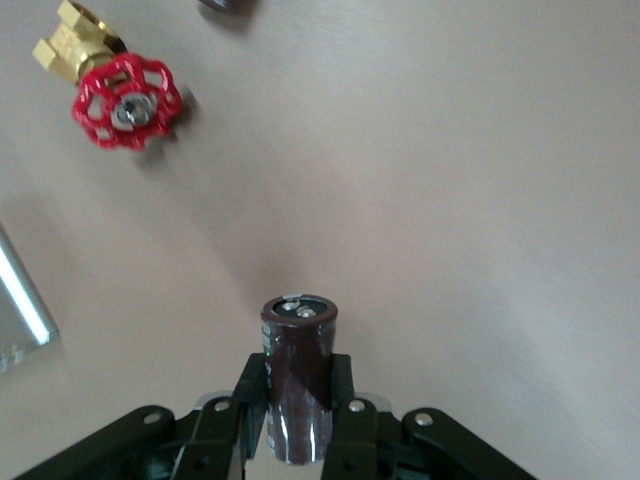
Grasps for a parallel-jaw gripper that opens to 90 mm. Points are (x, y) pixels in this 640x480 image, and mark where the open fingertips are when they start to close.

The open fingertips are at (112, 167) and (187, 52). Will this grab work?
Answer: Yes

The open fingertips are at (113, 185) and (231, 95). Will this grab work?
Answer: No

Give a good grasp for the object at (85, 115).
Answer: [[118, 166], [159, 40]]

